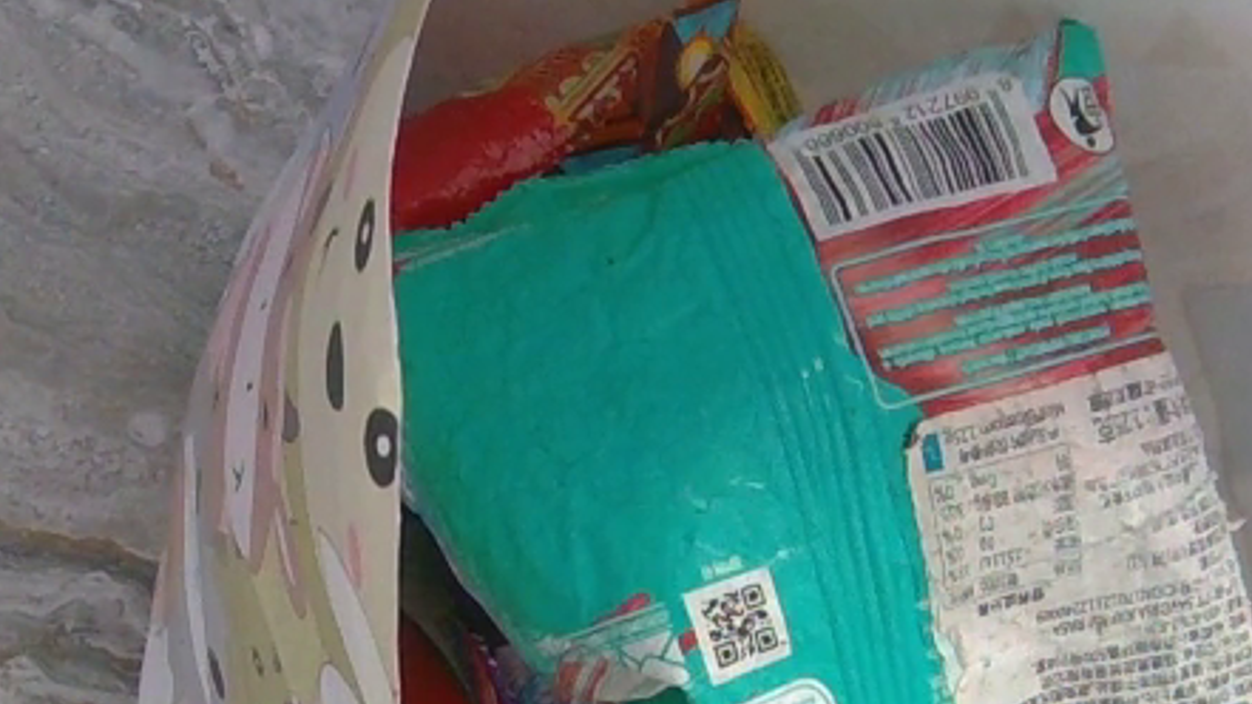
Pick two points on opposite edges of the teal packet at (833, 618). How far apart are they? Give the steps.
Real size: about 9.6 cm
Opposite edges: (577, 694), (1225, 503)
Size in the image = sqrt((1225 - 577)^2 + (694 - 503)^2) = 676 px
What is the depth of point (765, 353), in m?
0.144
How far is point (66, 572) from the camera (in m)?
0.320
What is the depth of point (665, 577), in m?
0.140
